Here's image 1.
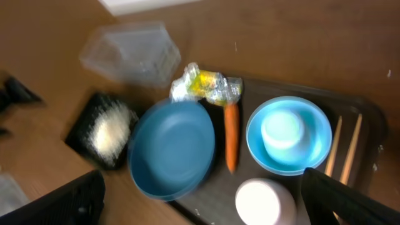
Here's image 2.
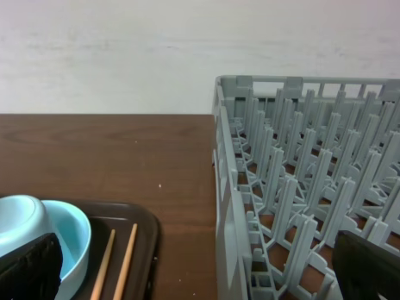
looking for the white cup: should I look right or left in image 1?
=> right
